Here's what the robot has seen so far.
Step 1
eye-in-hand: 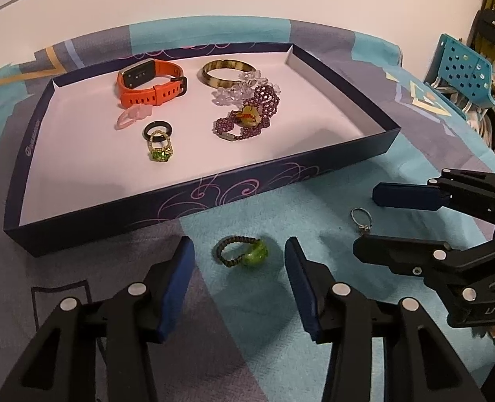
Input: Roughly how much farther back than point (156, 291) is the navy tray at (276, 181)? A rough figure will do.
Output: 0.07m.
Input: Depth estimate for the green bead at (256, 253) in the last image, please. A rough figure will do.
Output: 0.12m.
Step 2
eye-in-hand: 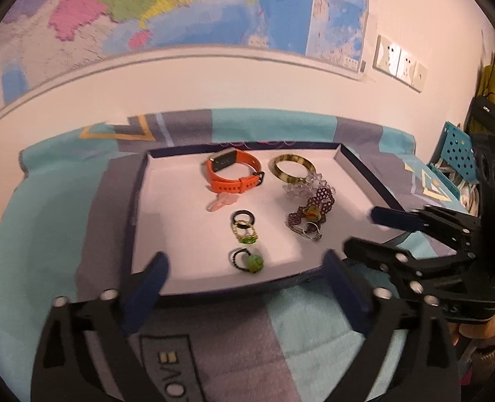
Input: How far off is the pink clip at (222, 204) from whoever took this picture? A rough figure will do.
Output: 0.21m.
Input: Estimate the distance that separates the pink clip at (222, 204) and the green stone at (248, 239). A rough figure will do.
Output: 0.05m.
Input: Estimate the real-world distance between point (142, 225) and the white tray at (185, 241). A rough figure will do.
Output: 0.05m.
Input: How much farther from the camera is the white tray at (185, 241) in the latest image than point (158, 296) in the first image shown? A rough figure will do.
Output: 0.10m.
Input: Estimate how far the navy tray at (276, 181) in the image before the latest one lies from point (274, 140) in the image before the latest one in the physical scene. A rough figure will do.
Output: 0.05m.
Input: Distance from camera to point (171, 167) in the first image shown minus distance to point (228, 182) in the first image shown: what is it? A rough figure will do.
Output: 0.03m.
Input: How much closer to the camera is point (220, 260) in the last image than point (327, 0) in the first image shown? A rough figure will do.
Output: 0.14m.
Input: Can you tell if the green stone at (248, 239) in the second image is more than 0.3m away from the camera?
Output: Nope.
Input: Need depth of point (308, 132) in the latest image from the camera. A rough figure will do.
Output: 0.36m.
